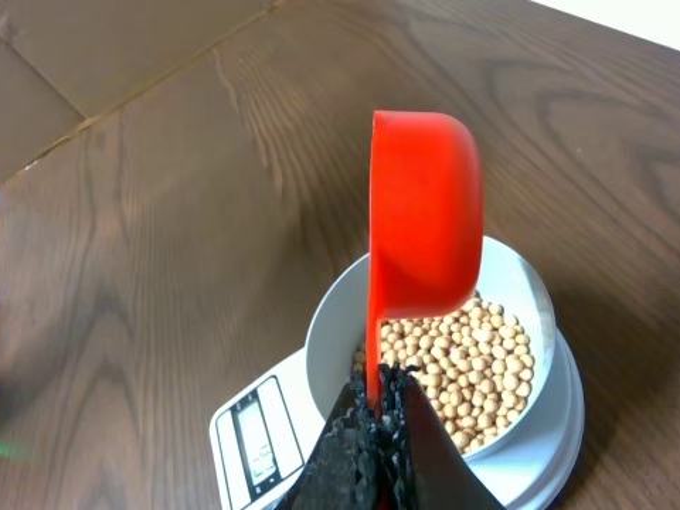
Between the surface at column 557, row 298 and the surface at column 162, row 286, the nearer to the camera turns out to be the surface at column 557, row 298.
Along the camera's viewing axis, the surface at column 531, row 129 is 38.3 cm out.
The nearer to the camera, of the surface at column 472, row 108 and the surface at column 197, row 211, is the surface at column 472, row 108.
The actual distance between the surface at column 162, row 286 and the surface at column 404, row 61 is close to 36.8 cm.
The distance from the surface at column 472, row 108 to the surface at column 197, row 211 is 31.5 cm.
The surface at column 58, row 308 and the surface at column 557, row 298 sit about 51.4 cm from each other.
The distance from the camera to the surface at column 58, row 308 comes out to 52.9 cm.
